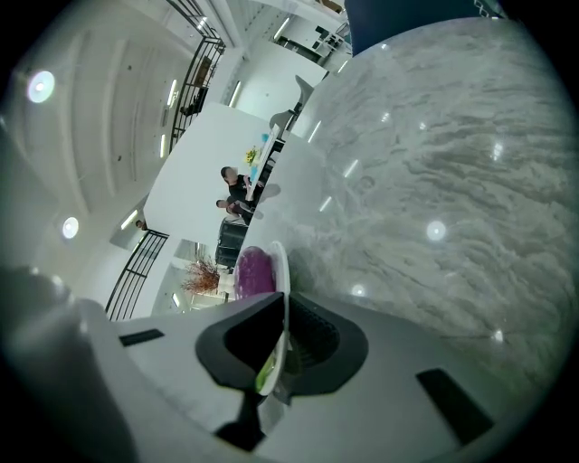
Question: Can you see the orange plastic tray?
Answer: Nope.

Question: Who is nearer to the camera, the eggplant or the surface at (207, 217)?
Answer: That's the eggplant.

Question: Camera distance of the surface at (193, 285)?
Answer: About 0.58 meters from the camera.

Question: Find the distance between the surface at (356, 266) and the camera.
Answer: 0.09 meters.

